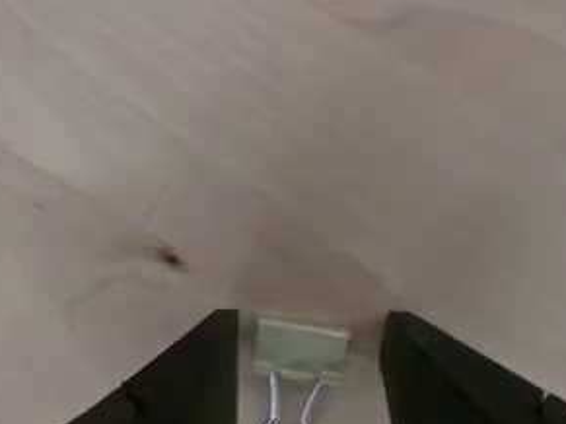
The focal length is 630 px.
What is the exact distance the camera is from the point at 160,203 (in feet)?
0.36

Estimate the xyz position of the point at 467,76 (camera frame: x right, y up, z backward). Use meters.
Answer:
(0.030, 0.022, -0.105)

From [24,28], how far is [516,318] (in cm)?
9.8

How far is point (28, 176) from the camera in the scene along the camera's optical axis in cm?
10.9

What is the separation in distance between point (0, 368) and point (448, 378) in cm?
8.1

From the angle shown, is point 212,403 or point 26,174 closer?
point 212,403

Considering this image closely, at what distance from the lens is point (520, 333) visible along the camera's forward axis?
11.0 centimetres

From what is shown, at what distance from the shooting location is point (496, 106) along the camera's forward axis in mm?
105

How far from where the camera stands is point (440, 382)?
0.08 meters

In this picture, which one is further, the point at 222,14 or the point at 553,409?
the point at 222,14

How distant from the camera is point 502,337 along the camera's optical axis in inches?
4.33

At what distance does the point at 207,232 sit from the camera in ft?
0.36

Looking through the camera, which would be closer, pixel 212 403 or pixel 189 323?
pixel 212 403

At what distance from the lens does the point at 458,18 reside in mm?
104

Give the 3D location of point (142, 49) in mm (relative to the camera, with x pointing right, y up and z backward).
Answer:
(-24, 27, -106)

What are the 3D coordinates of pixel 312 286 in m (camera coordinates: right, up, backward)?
(0.005, -0.013, -0.110)

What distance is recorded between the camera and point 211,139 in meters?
0.11

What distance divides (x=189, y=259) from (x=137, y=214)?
0.01m

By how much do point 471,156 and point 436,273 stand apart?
2.0cm

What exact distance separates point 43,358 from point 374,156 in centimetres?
7.0
